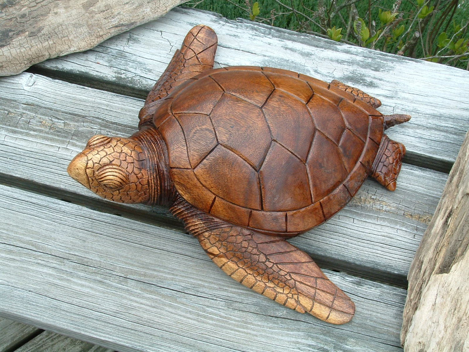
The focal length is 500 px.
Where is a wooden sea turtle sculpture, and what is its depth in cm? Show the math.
Position in the image: (248, 165)
Endpoints: (91, 137), (391, 189)
Size in the image = √((391 - 91)² + (189 - 137)²) = 304 px
True size ≈ 34.5 cm
Distance from the camera = focal length · true size / size in the image = 500 · 34.5 / 304 = 56.7 cm
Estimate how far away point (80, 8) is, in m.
0.69
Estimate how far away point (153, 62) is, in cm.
72.7
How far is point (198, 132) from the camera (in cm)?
54.8
